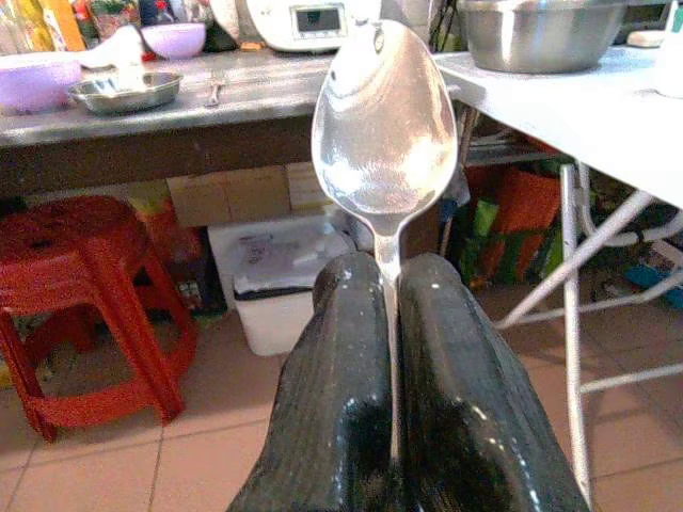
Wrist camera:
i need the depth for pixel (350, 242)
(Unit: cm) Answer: 113.5 centimeters
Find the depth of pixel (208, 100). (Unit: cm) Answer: 63.6 centimeters
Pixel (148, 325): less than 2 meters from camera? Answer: Yes
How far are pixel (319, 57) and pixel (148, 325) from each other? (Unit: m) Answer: 0.692 meters
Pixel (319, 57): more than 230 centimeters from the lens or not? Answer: No
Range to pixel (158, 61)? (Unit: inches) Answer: 39.4 inches
